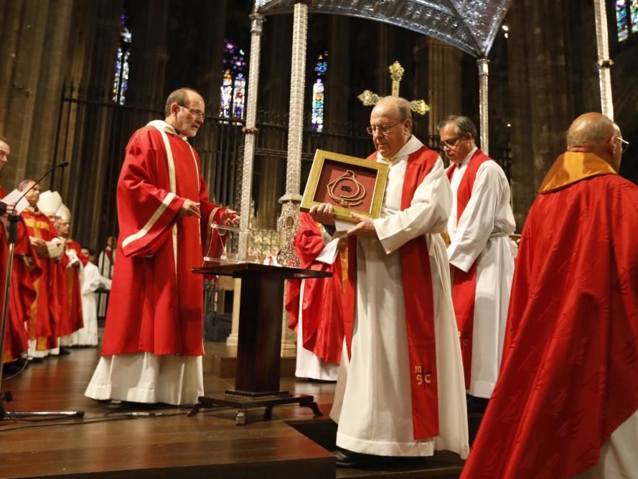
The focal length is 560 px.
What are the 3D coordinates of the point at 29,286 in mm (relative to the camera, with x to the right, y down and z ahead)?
(-2747, 450, 5242)

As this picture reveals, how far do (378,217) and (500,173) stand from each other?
1.48 meters

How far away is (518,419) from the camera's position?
6.58ft

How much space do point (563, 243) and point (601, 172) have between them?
1.02ft

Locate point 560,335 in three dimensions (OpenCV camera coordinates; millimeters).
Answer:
(847, 338, 1975)

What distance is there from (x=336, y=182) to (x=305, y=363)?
2.47m

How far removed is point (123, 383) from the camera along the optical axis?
3188 mm

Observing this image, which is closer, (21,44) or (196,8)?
(21,44)

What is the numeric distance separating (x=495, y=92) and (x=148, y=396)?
1856cm

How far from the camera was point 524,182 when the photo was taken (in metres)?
9.30

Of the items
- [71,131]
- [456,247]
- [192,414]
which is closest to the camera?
[192,414]

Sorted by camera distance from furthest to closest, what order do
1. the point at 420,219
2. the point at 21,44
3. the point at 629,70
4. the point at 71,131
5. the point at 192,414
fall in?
the point at 629,70 → the point at 71,131 → the point at 21,44 → the point at 192,414 → the point at 420,219

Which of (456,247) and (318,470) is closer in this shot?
(318,470)

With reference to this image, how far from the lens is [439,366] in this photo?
2.71 metres

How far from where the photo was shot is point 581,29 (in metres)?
15.0

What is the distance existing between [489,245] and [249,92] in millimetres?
2760

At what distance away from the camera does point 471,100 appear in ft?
67.3

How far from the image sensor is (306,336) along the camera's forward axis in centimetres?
469

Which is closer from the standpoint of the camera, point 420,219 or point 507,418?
point 507,418

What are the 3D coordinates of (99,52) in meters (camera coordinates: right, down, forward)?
(-6.53, -5.55, 16.46)

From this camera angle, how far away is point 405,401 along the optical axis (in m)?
2.49

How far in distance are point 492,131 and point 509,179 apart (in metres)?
8.58

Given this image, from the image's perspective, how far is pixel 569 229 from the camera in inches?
83.8
